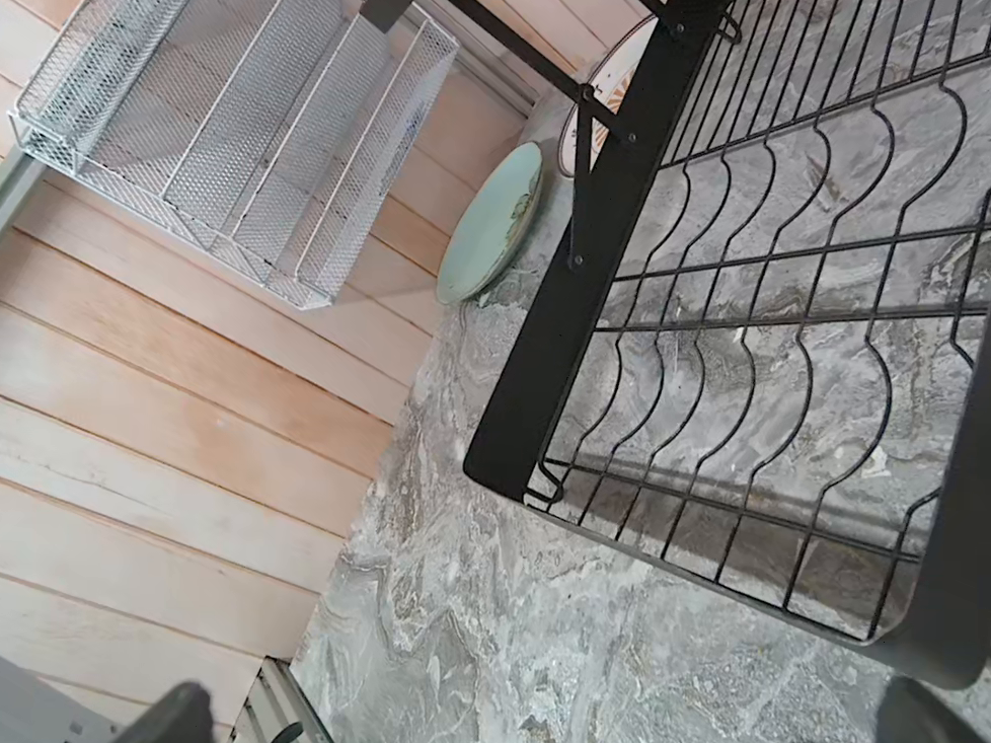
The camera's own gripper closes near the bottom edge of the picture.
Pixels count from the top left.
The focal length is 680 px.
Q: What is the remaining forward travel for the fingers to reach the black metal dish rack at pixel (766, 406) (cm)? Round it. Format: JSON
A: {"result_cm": 23}
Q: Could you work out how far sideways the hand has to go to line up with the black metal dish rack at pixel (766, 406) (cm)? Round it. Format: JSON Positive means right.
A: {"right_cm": 12}
